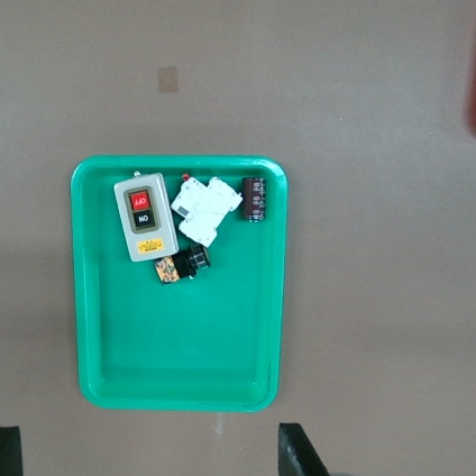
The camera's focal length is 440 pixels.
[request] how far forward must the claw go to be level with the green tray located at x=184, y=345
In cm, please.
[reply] 42.4
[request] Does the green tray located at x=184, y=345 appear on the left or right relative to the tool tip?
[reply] right
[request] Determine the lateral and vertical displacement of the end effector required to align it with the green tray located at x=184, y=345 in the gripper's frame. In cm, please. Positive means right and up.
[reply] [1.6, -8.0]
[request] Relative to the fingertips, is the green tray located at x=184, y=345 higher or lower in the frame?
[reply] higher
